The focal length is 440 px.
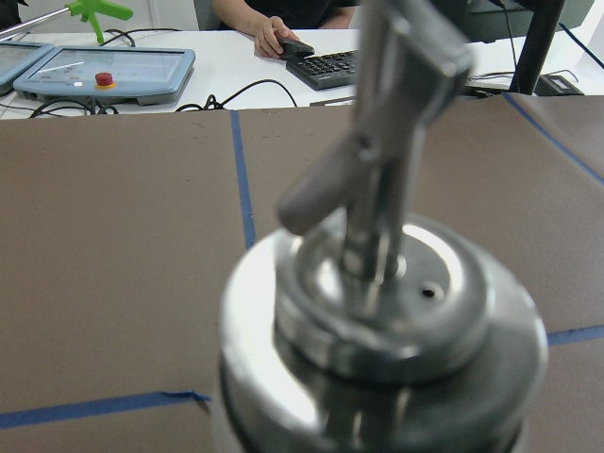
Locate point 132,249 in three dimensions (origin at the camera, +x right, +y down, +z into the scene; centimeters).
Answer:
(-14.6, 2.1, 37.2)

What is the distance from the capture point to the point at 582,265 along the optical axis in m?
0.384

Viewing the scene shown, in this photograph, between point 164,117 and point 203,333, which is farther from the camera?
point 164,117

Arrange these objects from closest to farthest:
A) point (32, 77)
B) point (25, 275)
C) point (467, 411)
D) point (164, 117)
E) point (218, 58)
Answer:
1. point (467, 411)
2. point (25, 275)
3. point (164, 117)
4. point (32, 77)
5. point (218, 58)

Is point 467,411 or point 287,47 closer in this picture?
point 467,411

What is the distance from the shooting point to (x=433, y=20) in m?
0.103

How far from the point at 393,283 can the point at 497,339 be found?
0.038m

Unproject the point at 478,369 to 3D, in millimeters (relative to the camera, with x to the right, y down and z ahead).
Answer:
(54, 44, 134)

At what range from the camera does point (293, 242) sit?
15.7 centimetres

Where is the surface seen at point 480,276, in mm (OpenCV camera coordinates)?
(59, 17, 146)

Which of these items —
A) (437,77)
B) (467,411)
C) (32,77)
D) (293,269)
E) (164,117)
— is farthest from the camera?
(32,77)

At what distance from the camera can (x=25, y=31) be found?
0.986 meters

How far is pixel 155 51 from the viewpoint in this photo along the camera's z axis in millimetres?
935

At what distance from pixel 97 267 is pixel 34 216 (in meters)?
0.100

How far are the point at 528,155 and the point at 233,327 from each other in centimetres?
49.8

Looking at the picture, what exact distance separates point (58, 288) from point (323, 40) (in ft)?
3.251

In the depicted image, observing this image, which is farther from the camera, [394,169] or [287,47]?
[287,47]

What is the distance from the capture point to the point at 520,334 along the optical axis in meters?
0.143

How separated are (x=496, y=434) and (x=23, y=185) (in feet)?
1.529

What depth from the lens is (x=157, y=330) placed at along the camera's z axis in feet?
1.020

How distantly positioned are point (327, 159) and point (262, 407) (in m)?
0.077

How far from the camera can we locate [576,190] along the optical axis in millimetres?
476

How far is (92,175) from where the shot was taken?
0.454 meters
